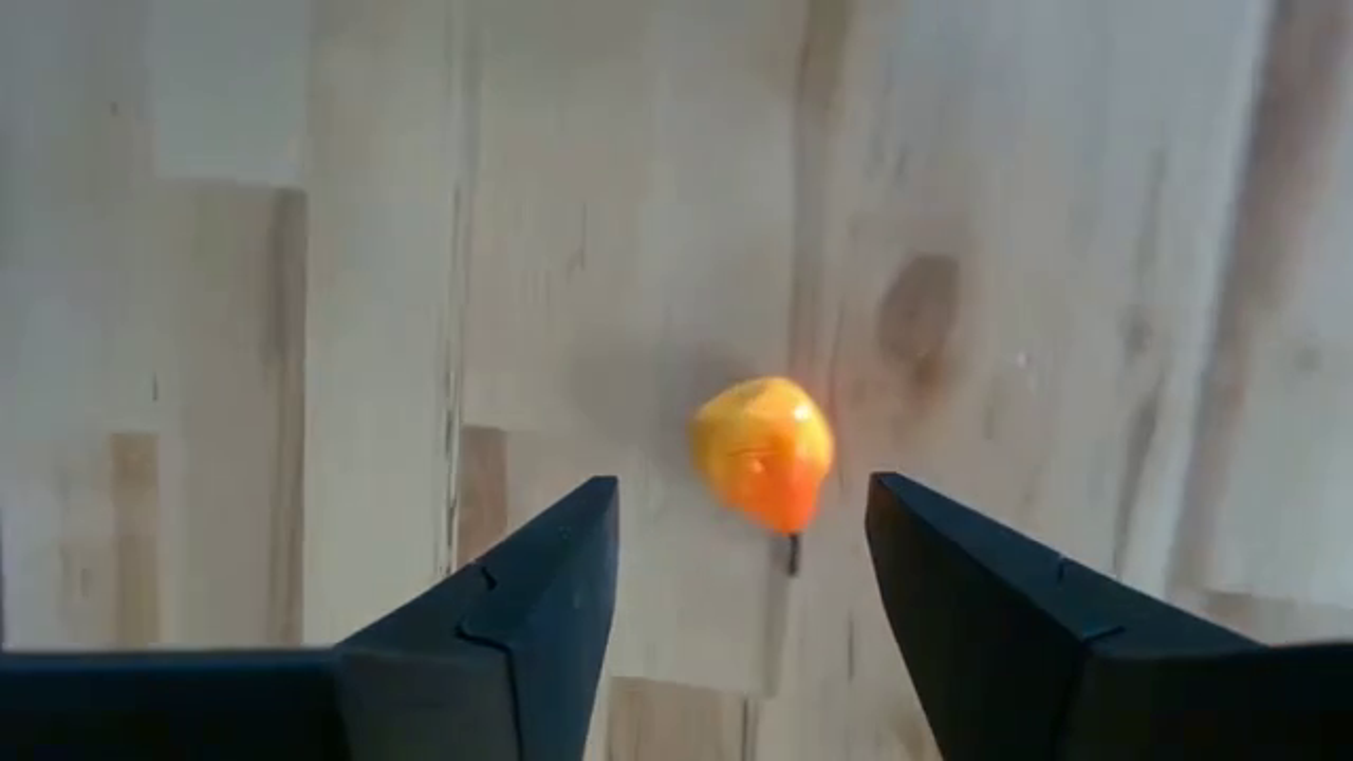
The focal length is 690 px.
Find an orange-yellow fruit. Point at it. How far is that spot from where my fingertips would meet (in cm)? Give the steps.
Where the fingertips would meet: pixel (755, 498), depth ≈ 10.9 cm
Orange-yellow fruit: pixel (764, 444), depth ≈ 15.0 cm
Forward = object depth − fingertip depth = 15.0 − 10.9 = 4.1 cm
Right of the fingertips ≈ 0.6 cm
Down from the fingertips ≈ -0.5 cm
Total distance = √(forward² + right² + down²) = √(4.1² + 0.6² + (-0.5)²) = 4.2 cm
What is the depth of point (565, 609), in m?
0.074
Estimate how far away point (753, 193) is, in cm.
16.3
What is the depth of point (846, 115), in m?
0.159
